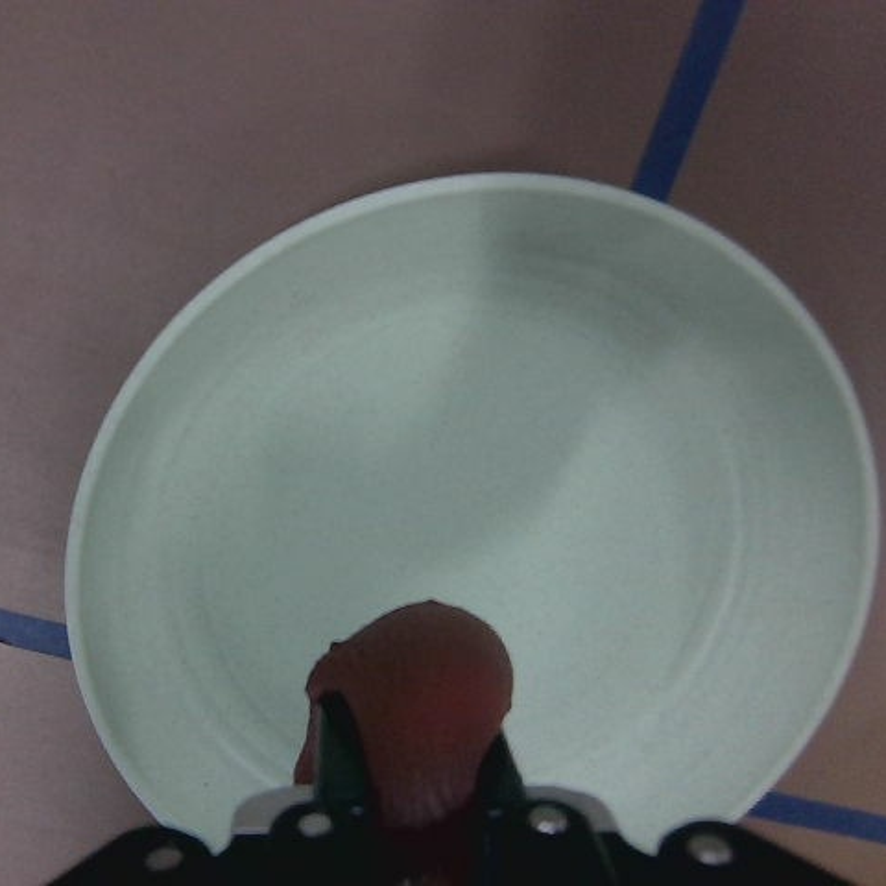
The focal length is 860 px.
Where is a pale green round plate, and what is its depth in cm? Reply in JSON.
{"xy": [525, 401], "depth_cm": 21.6}
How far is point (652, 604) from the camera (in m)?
0.235
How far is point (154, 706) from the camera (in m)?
0.220
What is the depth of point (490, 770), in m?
0.130
